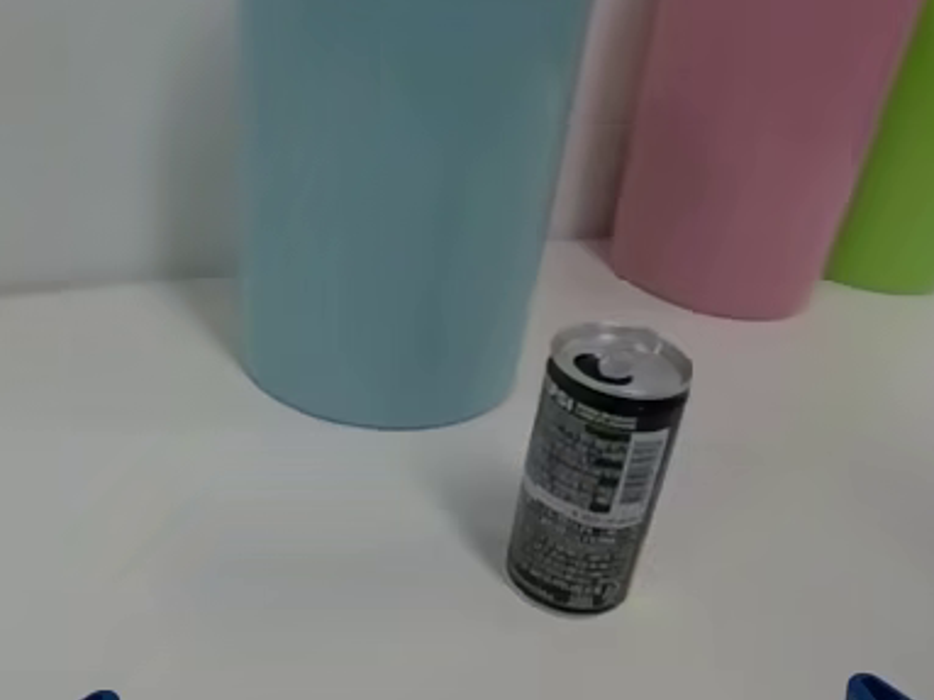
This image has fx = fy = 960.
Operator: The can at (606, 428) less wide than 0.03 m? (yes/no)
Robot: no
